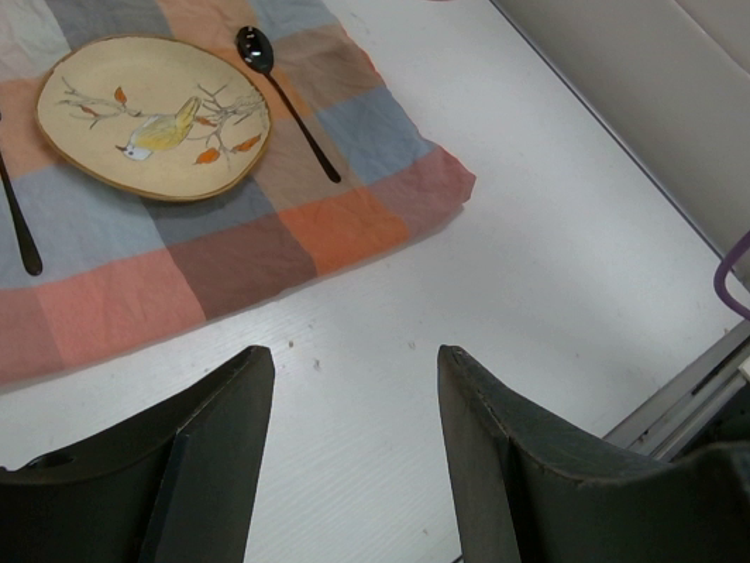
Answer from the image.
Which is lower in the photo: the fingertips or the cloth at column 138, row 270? the fingertips
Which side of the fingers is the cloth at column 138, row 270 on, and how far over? 17.9 centimetres to the left
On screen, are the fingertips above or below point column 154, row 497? above
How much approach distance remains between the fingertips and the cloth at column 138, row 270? roughly 20.8 centimetres
